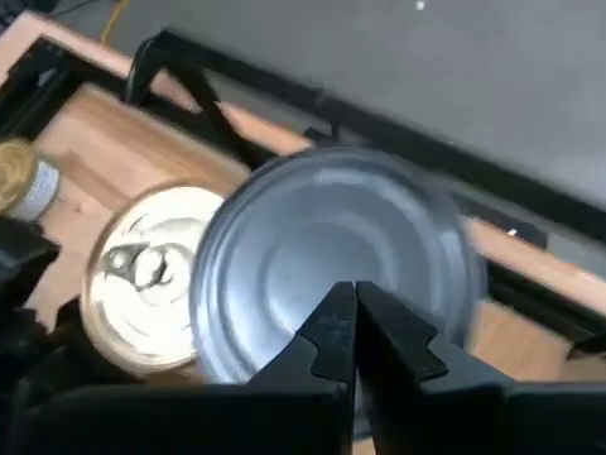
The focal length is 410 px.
extra depth of the surface at x=80, y=51 over the surface at x=187, y=192: 252 millimetres
the surface at x=85, y=200 camera depth: 391 millimetres
distance from camera to the surface at x=547, y=166: 1118 millimetres
farther from viewpoint the surface at x=104, y=24 vs the surface at x=107, y=99: the surface at x=104, y=24
